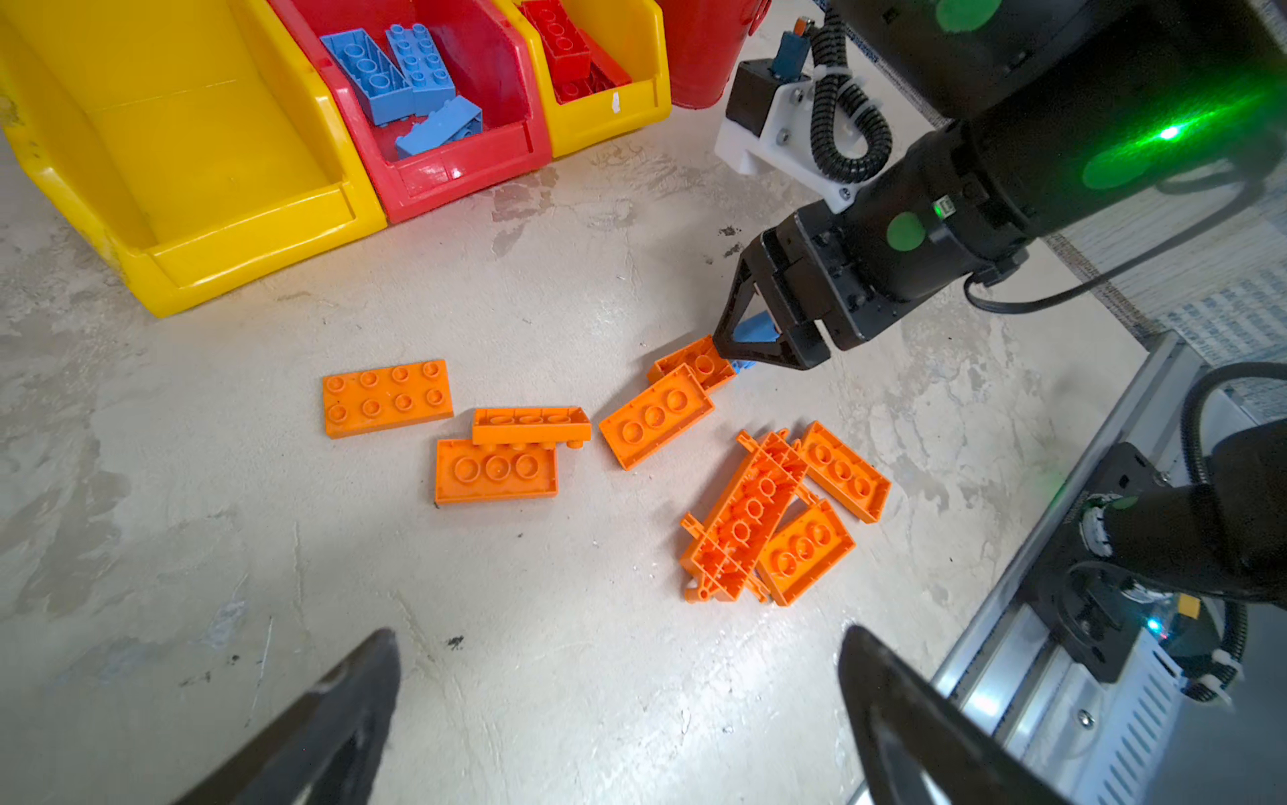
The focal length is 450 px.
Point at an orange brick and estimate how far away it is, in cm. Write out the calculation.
Position in the image: (399, 395)
Edge pixels: (381, 369), (390, 427)
Apparent size = sqrt((390 - 381)^2 + (427 - 369)^2) = 59 px
Actual size: about 3.2 cm
Distance from the camera = focal length * actual size / apparent size = 450 * 3.2 / 59 = 24.4 cm
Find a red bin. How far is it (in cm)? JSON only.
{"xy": [708, 29], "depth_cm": 37.2}
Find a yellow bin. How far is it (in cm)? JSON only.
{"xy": [176, 129], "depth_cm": 28.8}
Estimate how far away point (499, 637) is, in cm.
22.9
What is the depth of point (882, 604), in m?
0.285
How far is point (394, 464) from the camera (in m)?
0.248
